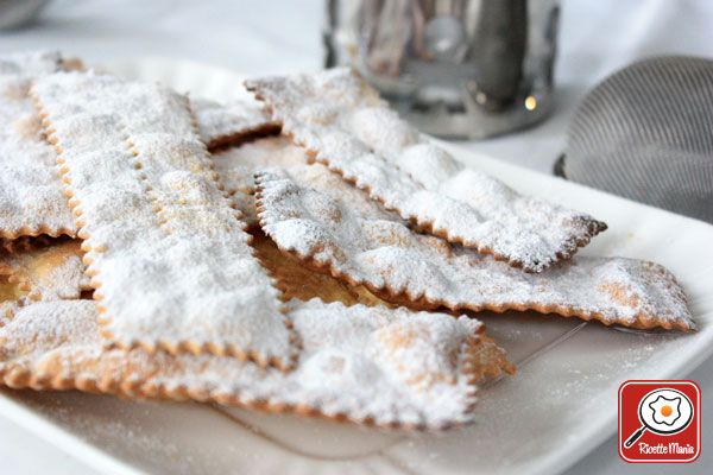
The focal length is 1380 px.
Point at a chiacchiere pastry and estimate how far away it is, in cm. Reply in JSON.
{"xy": [447, 267], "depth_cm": 32.5}
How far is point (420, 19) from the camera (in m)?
0.44
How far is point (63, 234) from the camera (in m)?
0.33
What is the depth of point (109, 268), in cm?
29.3
